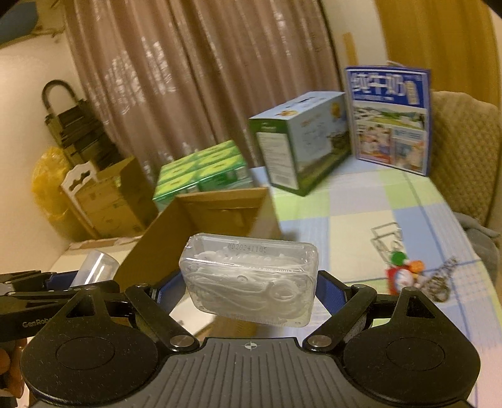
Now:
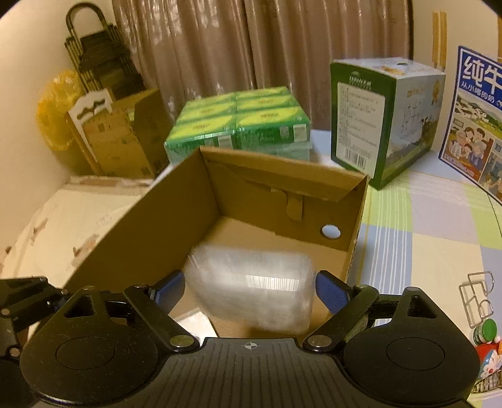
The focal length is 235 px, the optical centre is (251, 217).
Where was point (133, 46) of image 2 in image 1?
[104, 118]
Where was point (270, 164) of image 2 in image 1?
[217, 195]
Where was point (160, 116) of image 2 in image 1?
[141, 179]
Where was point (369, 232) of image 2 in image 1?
[295, 224]
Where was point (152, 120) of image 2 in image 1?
[135, 184]
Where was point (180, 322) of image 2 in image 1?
[182, 301]
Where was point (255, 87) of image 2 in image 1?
[215, 140]
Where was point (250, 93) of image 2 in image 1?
[206, 151]
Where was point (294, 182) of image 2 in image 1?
[232, 202]
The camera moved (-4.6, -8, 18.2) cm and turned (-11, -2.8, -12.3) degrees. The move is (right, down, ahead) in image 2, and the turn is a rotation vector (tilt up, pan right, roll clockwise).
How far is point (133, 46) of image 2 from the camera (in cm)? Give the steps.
Match in image 1: (104, 118)
Lens distortion: too large to triangulate
Depth by eye ≈ 124.7 cm
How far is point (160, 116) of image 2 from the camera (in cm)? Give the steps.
Match in image 1: (141, 179)
Lens distortion: too large to triangulate
Depth by eye ≈ 103.6 cm
